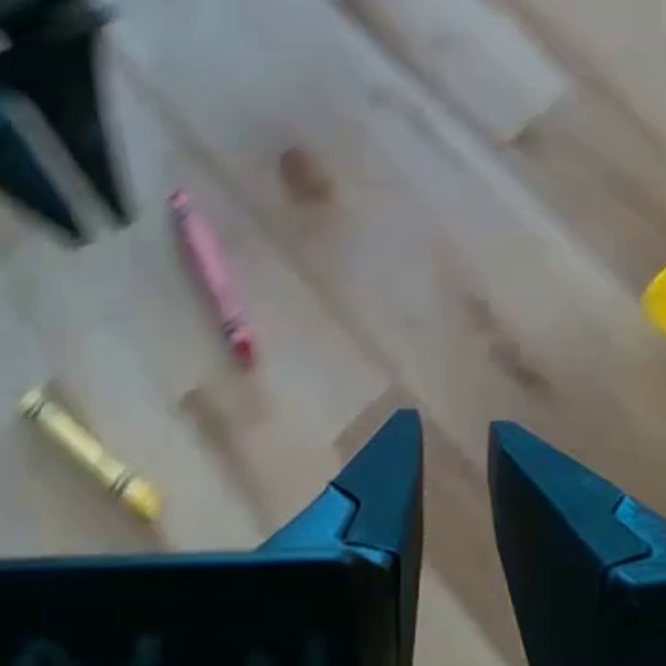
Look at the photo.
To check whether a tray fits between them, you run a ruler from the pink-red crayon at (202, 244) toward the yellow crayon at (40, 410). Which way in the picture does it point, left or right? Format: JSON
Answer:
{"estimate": "left"}
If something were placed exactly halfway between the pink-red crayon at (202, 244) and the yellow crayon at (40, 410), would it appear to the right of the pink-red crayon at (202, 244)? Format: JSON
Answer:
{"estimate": "no"}
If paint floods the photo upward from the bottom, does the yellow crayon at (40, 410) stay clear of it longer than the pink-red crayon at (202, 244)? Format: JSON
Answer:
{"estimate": "no"}
